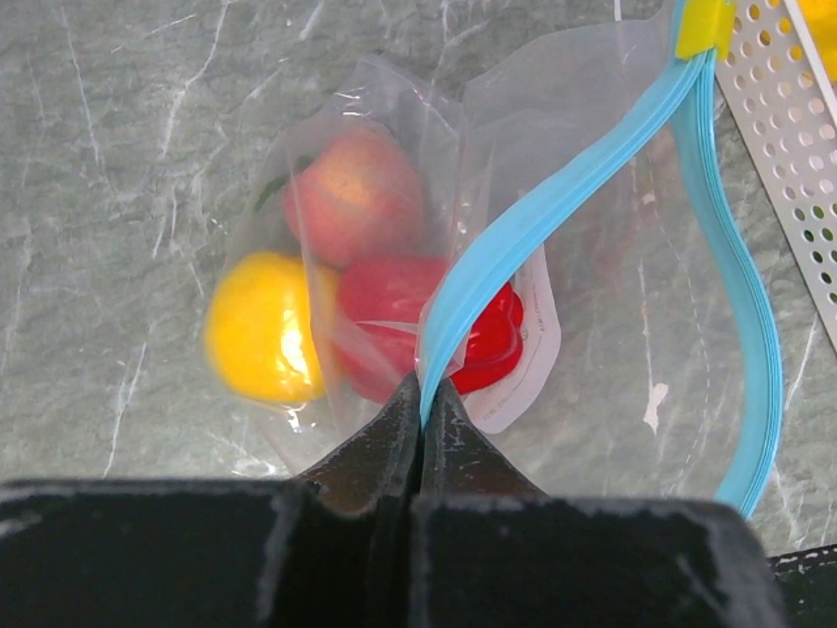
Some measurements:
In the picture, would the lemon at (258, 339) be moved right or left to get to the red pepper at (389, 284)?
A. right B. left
A
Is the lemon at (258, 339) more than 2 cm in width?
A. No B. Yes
B
